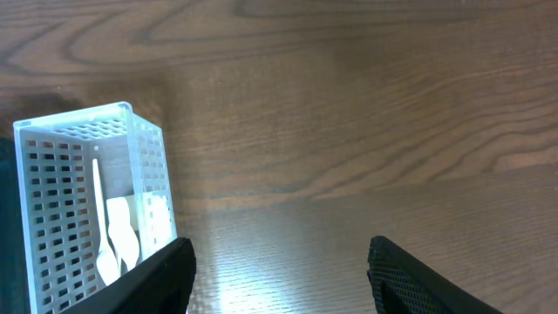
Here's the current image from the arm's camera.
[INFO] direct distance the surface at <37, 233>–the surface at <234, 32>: 31.7 cm
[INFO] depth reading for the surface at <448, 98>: 35.0 cm
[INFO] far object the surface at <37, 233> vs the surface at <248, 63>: the surface at <248, 63>
